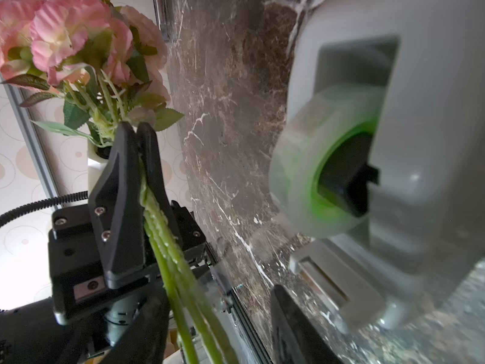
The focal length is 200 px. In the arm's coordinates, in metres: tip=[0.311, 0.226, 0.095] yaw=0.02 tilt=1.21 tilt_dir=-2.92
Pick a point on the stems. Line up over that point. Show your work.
Stems: at (202, 315)
Where the gripper would land: (295, 266)
Error right in the picture ≈ 0.005 m, after correcting for the viewing angle (in raw pixels, the point is left of the landing spot)
Error up in the picture ≈ 0.002 m
Picture right, in the arm's axes = (cos(yaw), sin(yaw)) = (cos(0.02), sin(0.02)) = (1.000, 0.020)
Picture up, in the arm's axes = (-sin(yaw), cos(yaw)) = (-0.020, 1.000)
Move = error right × picture right + error up × picture up = 0.005 × (1.000, 0.020) + 0.002 × (-0.020, 1.000) = (0.005, 0.002) m
New position = tip + move = (0.311, 0.226) + (0.005, 0.002) = (0.316, 0.228) m
Length of the move = √(0.005² + 0.002²) = 0.005 m
Lined up to begin with (within 0.02 m)? 0.005 < 0.02, so yes
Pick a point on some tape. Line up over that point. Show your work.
Tape: at (401, 157)
Where the gripper would land: (295, 266)
Error right in the picture ≈ 0.018 m
Error up in the picture ≈ 0.073 m
Picture right, in the arm's axes = (cos(yaw), sin(yaw)) = (cos(0.02), sin(0.02)) = (1.000, 0.020)
Picture up, in the arm's axes = (-sin(yaw), cos(yaw)) = (-0.020, 1.000)
Move = error right × picture right + error up × picture up = 0.018 × (1.000, 0.020) + 0.073 × (-0.020, 1.000) = (0.017, 0.073) m
New position = tip + move = (0.311, 0.226) + (0.017, 0.073) = (0.328, 0.299) m
Length of the move = √(0.017² + 0.073²) = 0.075 m
Lined up to begin with (within 0.02 m)? 0.075 ≥ 0.02, so no
